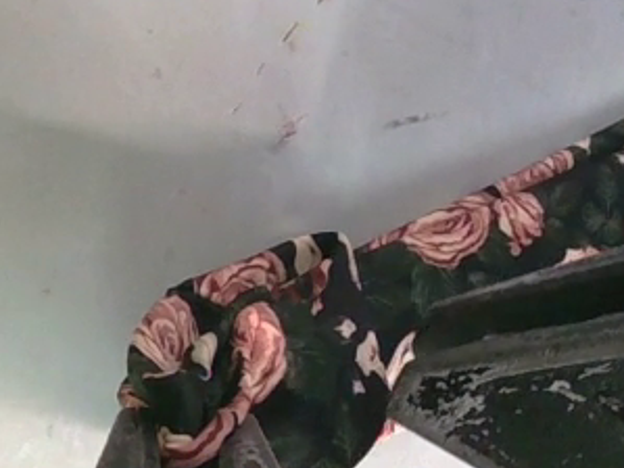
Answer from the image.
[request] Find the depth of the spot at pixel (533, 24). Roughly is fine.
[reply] It's 22 cm away.
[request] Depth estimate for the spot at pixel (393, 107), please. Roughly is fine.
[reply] Its depth is about 21 cm.
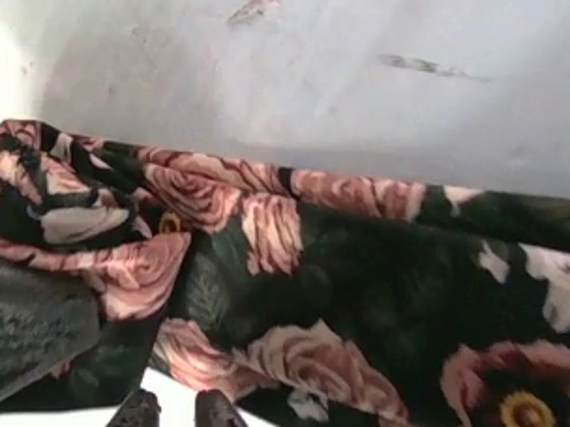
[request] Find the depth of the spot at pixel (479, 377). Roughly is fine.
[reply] It's 11 cm away.
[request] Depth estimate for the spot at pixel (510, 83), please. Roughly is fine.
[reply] Its depth is about 12 cm.
